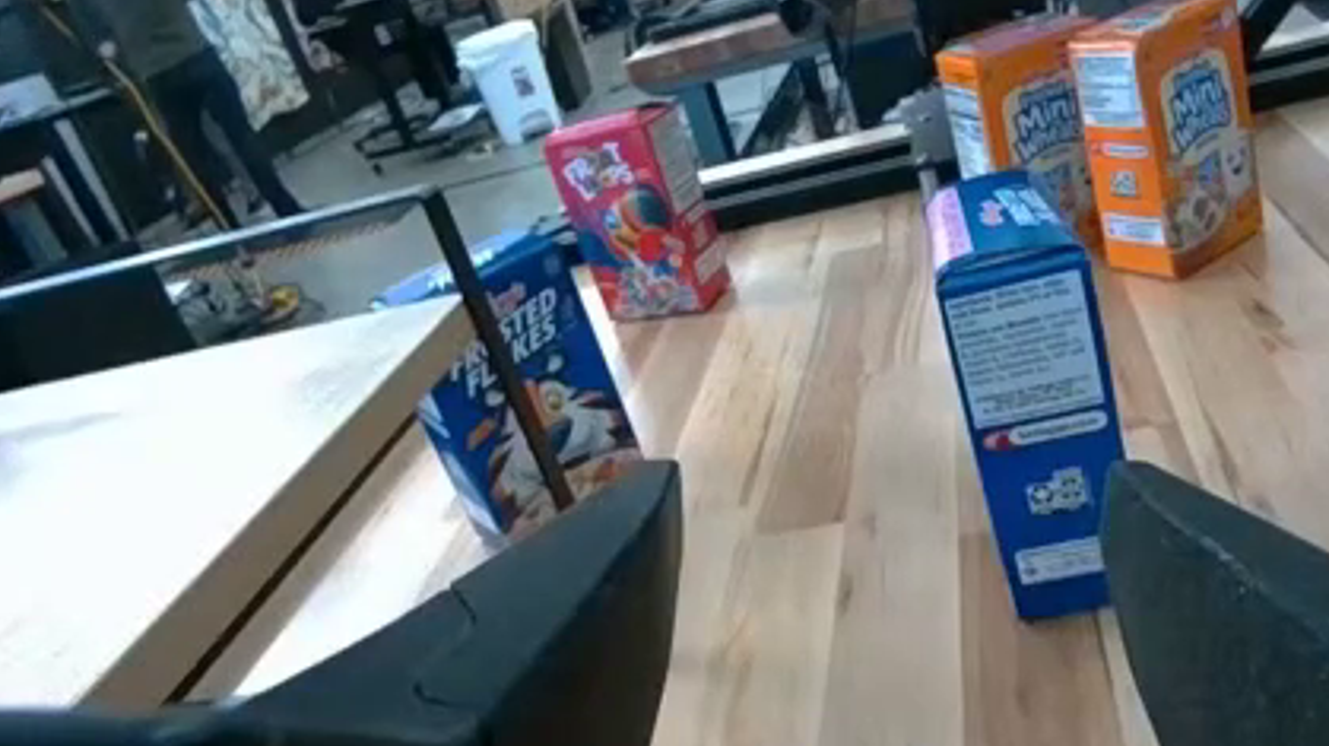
Do you think the blue box near (1013, 280) is too wide for the gripper fingers if they open to 0.68 inches? Yes or no?
Yes.
With an aperture of 1.7 inches, is the gripper wide enough for the orange cereal box near (1162, 80)? Yes or no?
No.
To reach where the orange cereal box near (1162, 80) sits, must the blue box near (1013, 280) move closer to the camera or farther from the camera?
Farther.
Toward the orange cereal box near (1162, 80) in the image: is the blue box near (1013, 280) moved up or down?
Up.
